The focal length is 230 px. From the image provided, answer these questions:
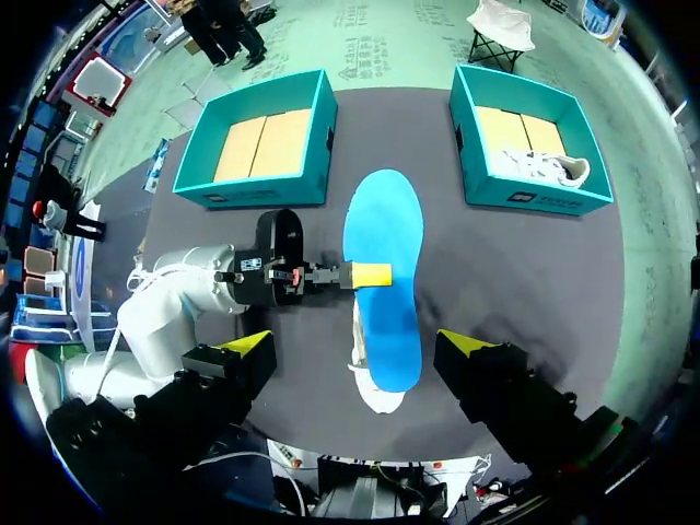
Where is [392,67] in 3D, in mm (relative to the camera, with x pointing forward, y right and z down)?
(1445, 302, -1511)

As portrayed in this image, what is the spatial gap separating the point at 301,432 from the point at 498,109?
978 millimetres

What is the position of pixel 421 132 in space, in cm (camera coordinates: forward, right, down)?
(49.0, 15.9, -28.5)

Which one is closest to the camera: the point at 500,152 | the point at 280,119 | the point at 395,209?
the point at 395,209

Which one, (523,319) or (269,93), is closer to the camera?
(523,319)

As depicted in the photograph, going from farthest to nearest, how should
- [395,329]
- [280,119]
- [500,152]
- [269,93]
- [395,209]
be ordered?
[280,119], [269,93], [500,152], [395,209], [395,329]

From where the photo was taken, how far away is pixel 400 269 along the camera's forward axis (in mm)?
231

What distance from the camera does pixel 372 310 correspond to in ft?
0.760

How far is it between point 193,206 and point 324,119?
18.81 inches

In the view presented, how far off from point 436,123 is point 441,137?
46 mm

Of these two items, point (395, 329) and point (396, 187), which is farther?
point (396, 187)

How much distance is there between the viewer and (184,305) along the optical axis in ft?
0.807

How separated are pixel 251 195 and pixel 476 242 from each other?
0.491m

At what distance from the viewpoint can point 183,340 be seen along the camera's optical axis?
0.227 metres

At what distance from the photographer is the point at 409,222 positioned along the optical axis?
24.4cm

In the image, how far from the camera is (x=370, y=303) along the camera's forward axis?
0.763 ft

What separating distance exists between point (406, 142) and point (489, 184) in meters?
0.234

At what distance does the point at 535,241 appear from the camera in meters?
0.411

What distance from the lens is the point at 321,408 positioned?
436 millimetres

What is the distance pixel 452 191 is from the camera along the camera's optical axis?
0.460 meters

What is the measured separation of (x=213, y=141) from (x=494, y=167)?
28.90 inches

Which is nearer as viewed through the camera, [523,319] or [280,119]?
[523,319]

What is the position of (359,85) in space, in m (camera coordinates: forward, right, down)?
(1.459, 0.031, -1.276)
